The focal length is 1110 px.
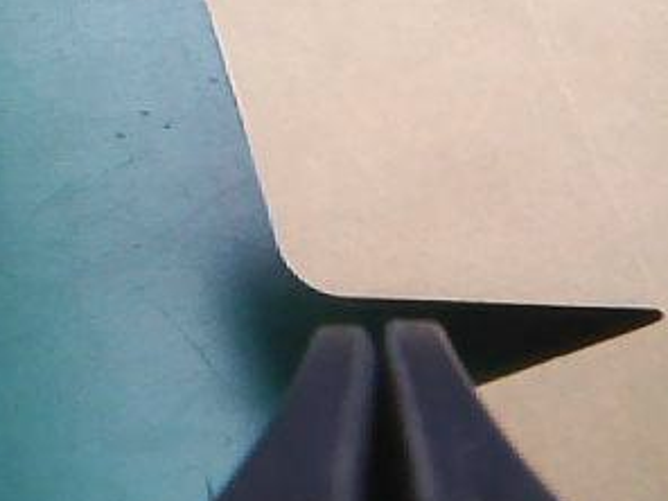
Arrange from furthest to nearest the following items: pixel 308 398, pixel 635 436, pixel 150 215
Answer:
1. pixel 150 215
2. pixel 635 436
3. pixel 308 398

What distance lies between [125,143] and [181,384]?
0.10 meters

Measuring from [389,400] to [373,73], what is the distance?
20.1cm

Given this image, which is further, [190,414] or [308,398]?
[190,414]

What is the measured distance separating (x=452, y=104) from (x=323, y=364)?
0.19 metres

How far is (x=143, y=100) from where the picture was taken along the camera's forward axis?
413 mm

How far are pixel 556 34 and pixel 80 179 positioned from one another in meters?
0.18

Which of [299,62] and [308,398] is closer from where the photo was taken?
[308,398]

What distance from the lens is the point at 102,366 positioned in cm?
34.6

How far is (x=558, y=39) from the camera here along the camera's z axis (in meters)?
0.30

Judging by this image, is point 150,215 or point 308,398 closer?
point 308,398

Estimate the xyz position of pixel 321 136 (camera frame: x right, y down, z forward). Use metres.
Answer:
(-0.003, -0.029, 0.287)

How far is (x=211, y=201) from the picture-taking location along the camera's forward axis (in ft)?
1.26

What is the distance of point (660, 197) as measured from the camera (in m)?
0.28

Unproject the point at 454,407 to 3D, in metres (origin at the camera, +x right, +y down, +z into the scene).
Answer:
(0.010, 0.013, 0.099)

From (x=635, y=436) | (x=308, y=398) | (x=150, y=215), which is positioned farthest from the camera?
(x=150, y=215)

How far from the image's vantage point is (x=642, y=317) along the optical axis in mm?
278

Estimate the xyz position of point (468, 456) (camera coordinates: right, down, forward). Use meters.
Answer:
(0.011, 0.016, 0.090)

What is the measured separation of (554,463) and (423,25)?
119 millimetres

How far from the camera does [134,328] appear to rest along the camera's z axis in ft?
1.16

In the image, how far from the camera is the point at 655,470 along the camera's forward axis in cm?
26.3

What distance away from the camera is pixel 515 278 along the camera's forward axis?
10.87 inches

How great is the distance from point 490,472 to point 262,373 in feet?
0.86
